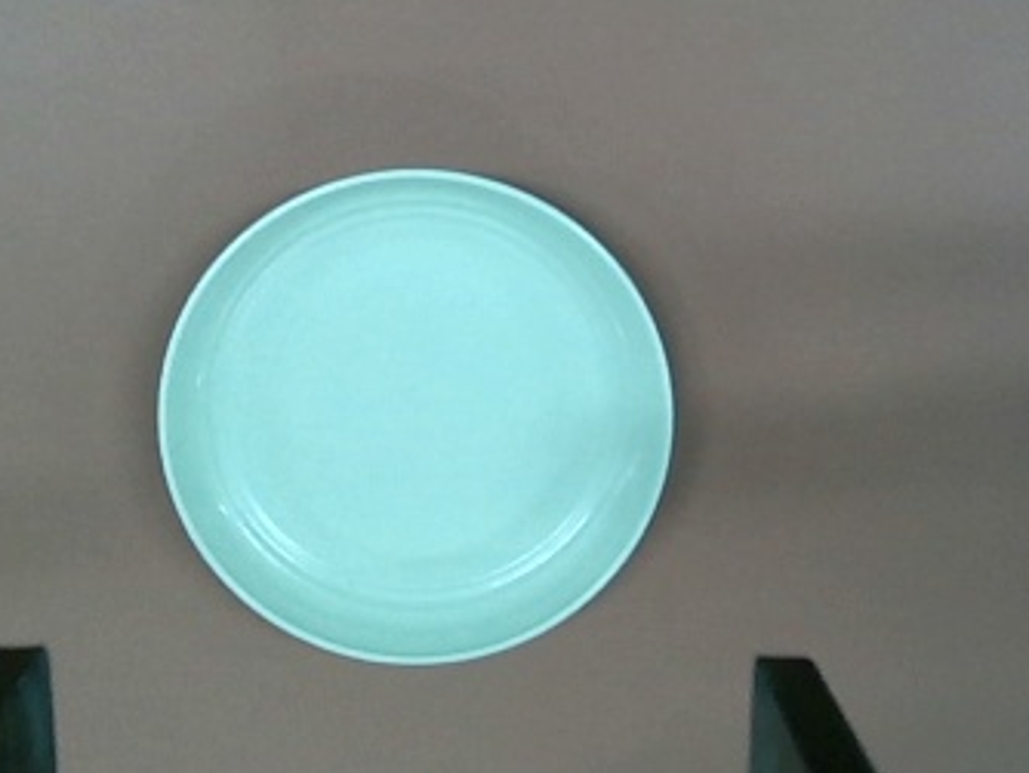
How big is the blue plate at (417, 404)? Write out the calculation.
Actual size ≈ 19.9 cm
Edge pixels: (158, 415), (673, 415)
Size in pixels = 673 - 158 = 515 px
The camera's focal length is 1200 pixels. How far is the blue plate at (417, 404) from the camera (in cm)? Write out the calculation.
Distance from the camera = focal length * actual size / size in pixels = 1200 * 19.9 / 515 = 46.4 cm
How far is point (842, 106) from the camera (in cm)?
46.8
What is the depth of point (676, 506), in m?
0.49
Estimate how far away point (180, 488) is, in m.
0.46
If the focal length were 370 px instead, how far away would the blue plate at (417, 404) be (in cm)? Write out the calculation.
Distance from the camera = focal length * actual size / size in pixels = 370 * 19.9 / 515 = 14.3 cm
